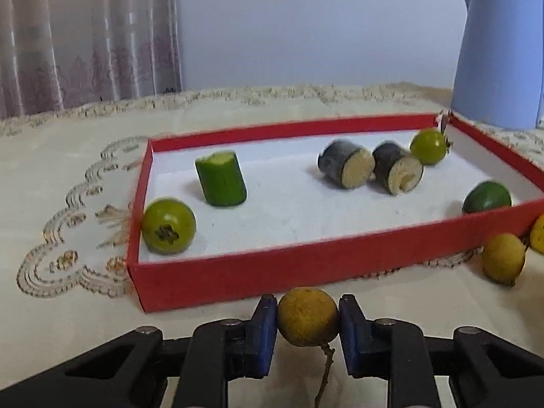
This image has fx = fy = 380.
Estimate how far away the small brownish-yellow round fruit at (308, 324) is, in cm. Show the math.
True span ~ 2.1 cm
Edge pixels: (308, 287), (308, 346)
Span in the image = 346 - 287 = 59 px
Depth = focal length * true span / span in the image = 380 * 2.1 / 59 = 13.5 cm
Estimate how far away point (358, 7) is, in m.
1.074
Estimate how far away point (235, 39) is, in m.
1.205
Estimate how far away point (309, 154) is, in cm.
37.1
